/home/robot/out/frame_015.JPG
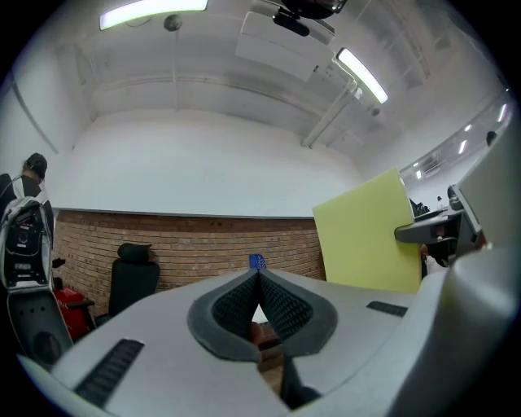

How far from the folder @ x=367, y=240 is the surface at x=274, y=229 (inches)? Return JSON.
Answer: {"result_in": 47.6}
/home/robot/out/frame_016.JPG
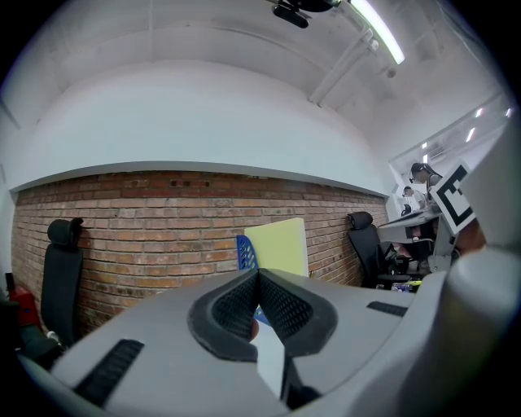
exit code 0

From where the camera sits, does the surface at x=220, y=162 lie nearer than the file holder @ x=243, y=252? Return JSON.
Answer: {"result": false}
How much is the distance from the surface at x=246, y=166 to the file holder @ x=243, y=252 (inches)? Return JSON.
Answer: {"result_in": 17.8}
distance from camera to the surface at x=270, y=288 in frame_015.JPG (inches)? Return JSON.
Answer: {"result_in": 3.4}
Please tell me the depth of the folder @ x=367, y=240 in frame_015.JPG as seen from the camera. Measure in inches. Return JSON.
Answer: {"result_in": 7.6}
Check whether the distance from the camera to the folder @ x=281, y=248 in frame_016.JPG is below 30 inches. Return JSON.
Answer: {"result": true}
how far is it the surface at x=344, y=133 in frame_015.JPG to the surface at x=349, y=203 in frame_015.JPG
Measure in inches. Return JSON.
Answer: {"result_in": 118.1}
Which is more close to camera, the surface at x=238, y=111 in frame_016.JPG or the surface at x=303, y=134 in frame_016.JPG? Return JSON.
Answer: {"result": "surface at x=238, y=111 in frame_016.JPG"}
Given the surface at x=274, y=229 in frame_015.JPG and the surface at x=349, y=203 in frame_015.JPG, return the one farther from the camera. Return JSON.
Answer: {"result": "surface at x=274, y=229 in frame_015.JPG"}
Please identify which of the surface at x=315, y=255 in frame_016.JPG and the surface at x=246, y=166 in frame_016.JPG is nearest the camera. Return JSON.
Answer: {"result": "surface at x=246, y=166 in frame_016.JPG"}
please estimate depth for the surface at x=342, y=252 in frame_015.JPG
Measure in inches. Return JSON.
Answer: {"result_in": 9.2}
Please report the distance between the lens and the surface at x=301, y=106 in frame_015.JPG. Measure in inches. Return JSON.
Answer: {"result_in": 62.7}
